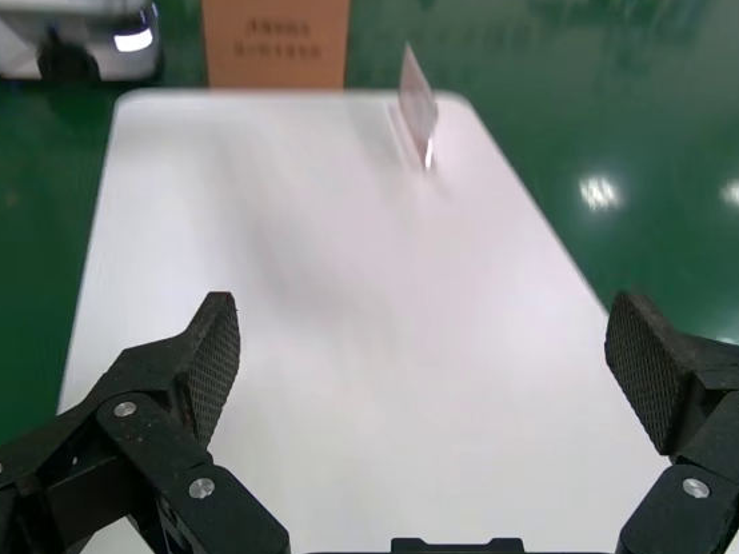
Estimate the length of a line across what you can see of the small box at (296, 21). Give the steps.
Physical span: about 37.4 cm
Endpoints: (203, 21), (347, 21)
Span in pixels = 347 - 203 = 144 px
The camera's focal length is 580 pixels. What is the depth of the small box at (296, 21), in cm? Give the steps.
Depth = focal length * physical span / span in pixels = 580 * 37.4 / 144 = 150.6 cm
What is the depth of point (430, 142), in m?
0.795
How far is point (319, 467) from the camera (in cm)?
48.8
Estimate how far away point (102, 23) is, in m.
1.740
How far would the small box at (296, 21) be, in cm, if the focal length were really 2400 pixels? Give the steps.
Depth = focal length * physical span / span in pixels = 2400 * 37.4 / 144 = 623.3 cm
